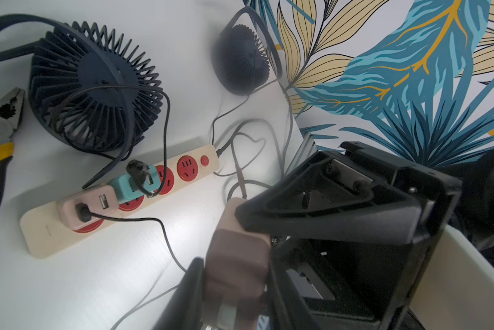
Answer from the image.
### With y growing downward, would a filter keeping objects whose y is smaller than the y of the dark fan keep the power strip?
No.

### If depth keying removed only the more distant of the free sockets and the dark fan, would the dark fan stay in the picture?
Yes.

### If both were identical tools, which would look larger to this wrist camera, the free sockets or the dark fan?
The dark fan.

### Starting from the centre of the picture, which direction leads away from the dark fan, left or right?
Right.

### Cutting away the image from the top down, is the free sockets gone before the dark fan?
No.

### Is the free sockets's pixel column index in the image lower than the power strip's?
No.

